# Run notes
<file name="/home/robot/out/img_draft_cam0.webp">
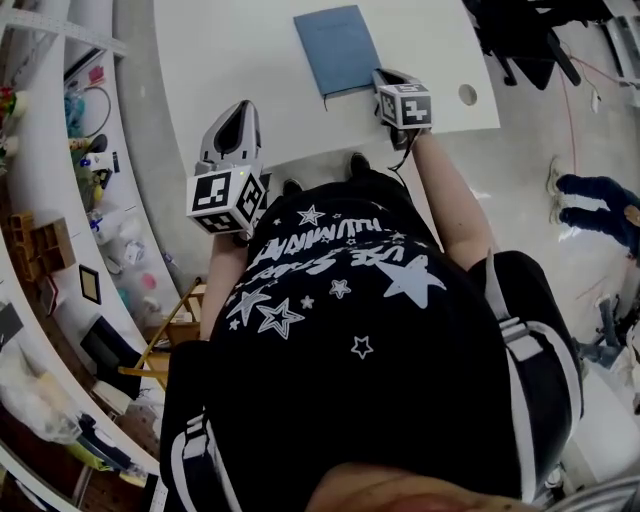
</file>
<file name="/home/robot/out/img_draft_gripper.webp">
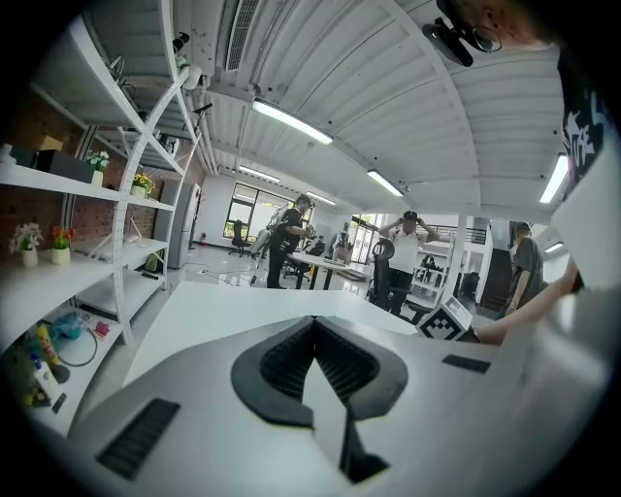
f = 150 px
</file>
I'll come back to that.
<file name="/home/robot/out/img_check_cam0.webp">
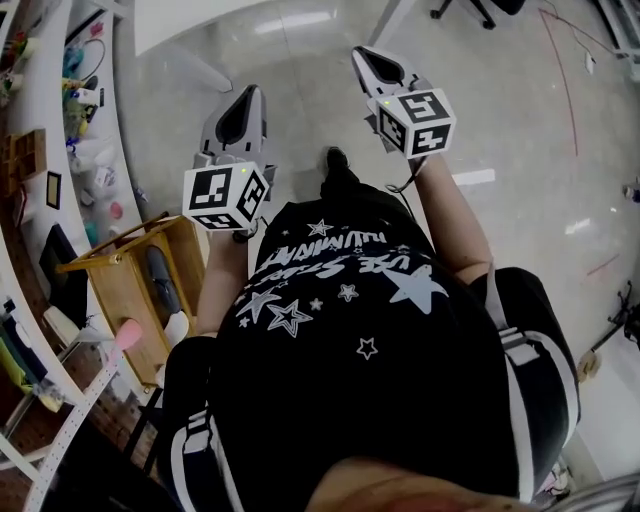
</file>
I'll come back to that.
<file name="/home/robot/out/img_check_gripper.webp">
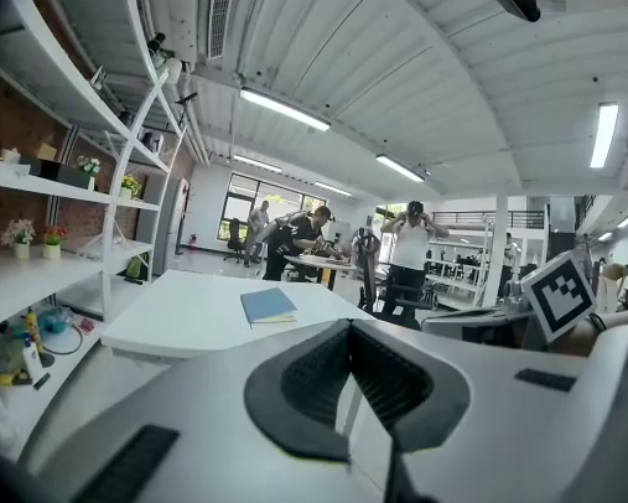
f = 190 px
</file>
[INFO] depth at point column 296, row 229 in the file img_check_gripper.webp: 2.29 m.
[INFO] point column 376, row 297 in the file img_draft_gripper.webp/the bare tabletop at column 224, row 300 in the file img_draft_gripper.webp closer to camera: The bare tabletop at column 224, row 300 in the file img_draft_gripper.webp.
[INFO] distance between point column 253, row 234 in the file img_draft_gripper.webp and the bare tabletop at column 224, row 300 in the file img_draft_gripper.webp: 4.56 m.
